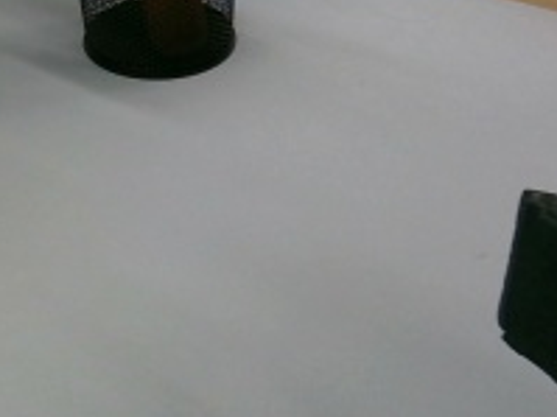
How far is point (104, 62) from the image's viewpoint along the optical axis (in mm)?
299

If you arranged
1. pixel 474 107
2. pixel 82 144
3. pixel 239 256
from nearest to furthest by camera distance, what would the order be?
pixel 239 256 → pixel 82 144 → pixel 474 107

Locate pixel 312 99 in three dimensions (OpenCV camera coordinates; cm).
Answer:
(1.5, -5.2, 29.5)

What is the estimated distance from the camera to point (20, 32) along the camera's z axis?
1.061 ft

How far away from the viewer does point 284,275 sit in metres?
0.213

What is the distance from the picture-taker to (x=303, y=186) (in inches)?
9.82

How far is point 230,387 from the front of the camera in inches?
7.11

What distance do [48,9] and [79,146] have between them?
140 millimetres

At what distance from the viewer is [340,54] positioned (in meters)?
0.329

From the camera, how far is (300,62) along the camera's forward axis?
1.048 ft

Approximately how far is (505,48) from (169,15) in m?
0.183

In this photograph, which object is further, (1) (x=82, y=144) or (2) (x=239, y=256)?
(1) (x=82, y=144)

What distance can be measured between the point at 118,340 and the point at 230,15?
189 millimetres

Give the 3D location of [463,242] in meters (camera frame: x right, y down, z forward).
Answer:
(0.065, 0.012, 0.234)

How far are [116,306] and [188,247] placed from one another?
36 mm

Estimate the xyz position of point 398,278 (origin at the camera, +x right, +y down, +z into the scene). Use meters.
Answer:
(0.040, 0.023, 0.219)

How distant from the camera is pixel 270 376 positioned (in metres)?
0.185

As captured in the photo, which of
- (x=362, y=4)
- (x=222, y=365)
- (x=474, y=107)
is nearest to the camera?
(x=222, y=365)

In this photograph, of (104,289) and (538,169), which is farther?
(538,169)

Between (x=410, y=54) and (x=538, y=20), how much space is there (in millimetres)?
94

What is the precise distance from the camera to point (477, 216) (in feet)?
0.805

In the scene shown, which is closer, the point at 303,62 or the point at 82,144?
the point at 82,144

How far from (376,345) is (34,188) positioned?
0.140 meters
